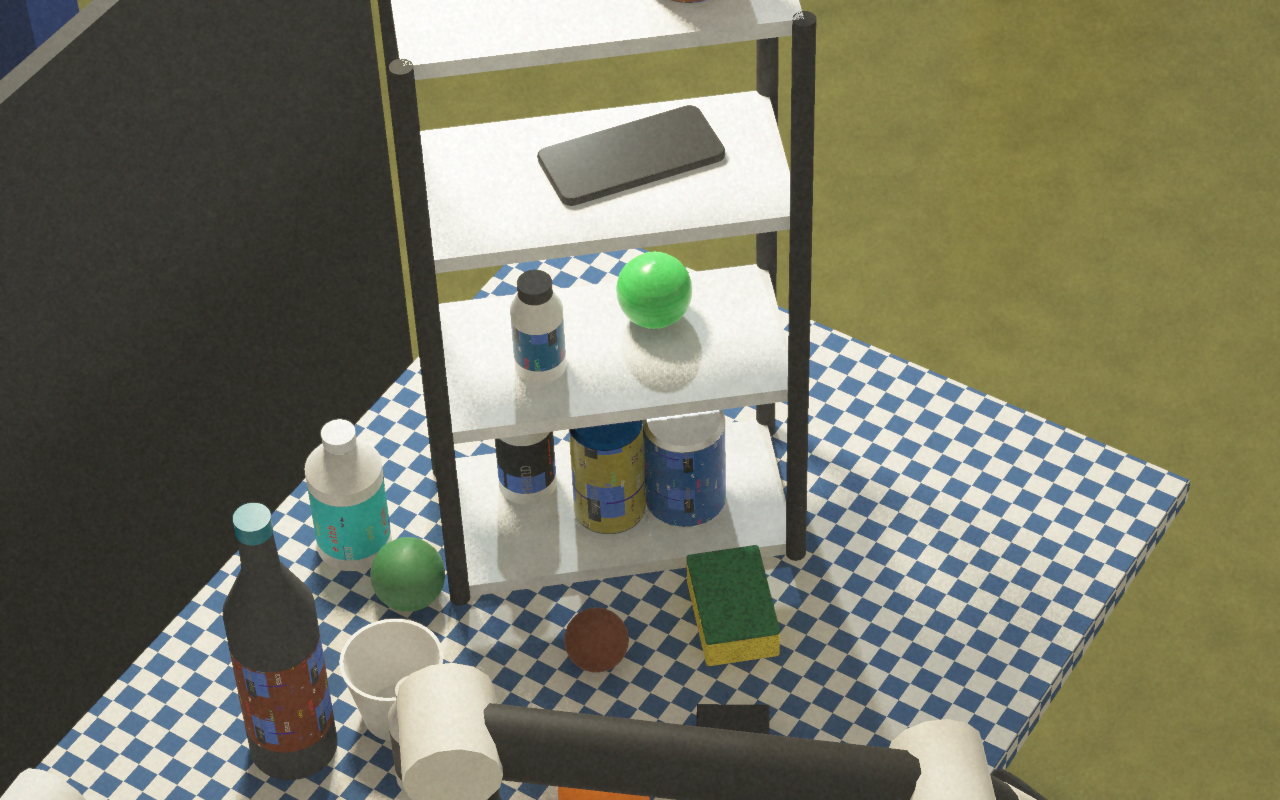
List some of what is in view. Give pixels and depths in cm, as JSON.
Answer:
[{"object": "ball", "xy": [596, 640], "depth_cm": 262.7}, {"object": "bottle", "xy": [537, 329], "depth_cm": 255.7}]

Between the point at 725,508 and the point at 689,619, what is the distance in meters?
0.123

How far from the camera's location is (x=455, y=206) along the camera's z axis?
246.2cm

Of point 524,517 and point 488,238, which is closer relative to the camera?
point 488,238

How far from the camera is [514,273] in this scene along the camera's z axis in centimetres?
301.1

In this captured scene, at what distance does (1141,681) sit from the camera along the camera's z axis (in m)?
3.448

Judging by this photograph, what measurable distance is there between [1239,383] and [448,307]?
142.1 cm

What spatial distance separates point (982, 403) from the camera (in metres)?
2.874

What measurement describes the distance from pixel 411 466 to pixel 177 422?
31.2cm

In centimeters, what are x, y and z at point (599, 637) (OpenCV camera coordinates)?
(-3.5, 20.6, 262.8)

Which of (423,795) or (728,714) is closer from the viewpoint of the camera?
(423,795)

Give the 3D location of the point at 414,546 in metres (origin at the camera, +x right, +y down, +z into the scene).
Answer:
(-0.200, 0.130, 2.686)

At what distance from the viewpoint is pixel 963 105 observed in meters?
4.125

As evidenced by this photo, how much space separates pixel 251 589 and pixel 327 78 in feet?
2.449

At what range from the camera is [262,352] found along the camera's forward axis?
3117mm

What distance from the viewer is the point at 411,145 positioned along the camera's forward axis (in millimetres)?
2317

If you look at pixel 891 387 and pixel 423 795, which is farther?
pixel 891 387

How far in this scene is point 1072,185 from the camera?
401.1 centimetres
